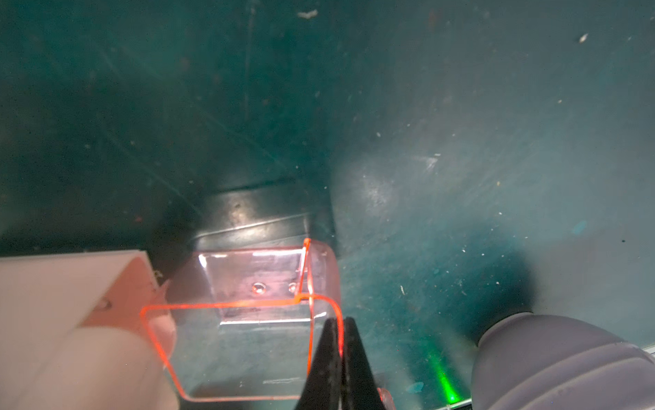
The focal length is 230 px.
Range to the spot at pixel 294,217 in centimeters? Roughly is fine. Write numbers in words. Ten centimetres.
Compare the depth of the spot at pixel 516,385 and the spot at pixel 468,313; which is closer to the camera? The spot at pixel 516,385.
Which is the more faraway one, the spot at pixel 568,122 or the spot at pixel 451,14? The spot at pixel 568,122.
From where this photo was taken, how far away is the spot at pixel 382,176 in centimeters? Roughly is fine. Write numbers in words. Ten centimetres.
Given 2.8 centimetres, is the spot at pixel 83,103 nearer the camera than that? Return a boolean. False
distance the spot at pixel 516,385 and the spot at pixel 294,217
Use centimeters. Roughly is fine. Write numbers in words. Fifteen centimetres.
